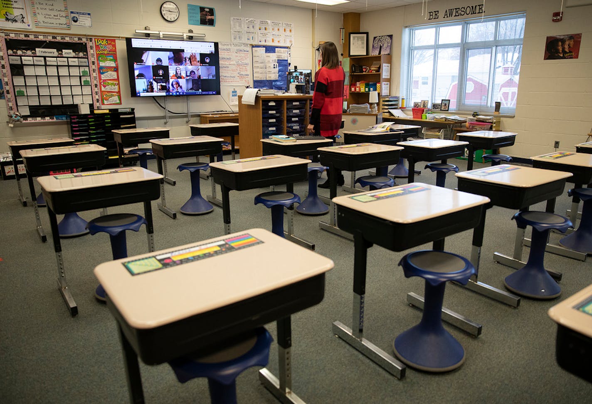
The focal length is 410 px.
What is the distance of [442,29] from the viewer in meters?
7.87

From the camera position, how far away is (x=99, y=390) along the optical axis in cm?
187

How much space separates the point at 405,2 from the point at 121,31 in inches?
209

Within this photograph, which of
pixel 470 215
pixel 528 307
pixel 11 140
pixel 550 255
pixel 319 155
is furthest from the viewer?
pixel 11 140

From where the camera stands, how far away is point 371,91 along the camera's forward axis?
28.5 feet

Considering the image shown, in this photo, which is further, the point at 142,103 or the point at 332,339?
the point at 142,103

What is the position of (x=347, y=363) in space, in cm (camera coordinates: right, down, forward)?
(26, 81, 205)

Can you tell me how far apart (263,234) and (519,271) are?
2.04 meters

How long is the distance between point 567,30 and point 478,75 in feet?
5.07

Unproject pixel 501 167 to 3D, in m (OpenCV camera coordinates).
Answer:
(1.49, -0.25, 2.95)

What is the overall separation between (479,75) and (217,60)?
4.81 m

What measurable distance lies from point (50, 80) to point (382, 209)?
6199 mm

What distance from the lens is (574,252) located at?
324cm

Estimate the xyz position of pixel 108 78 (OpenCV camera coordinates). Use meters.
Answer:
(-3.04, -2.00, 6.61)

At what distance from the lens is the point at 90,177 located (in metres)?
2.64

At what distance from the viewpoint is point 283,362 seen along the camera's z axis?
1728 mm

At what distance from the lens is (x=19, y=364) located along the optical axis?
205cm

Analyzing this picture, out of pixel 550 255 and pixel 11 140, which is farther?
pixel 11 140

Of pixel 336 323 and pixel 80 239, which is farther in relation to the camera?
pixel 80 239

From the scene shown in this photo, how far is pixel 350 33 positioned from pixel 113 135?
17.9ft

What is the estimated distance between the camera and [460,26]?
755cm

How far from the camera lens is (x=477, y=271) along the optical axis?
2902 mm

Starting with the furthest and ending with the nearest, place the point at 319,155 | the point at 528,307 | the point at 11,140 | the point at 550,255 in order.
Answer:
the point at 11,140
the point at 319,155
the point at 550,255
the point at 528,307
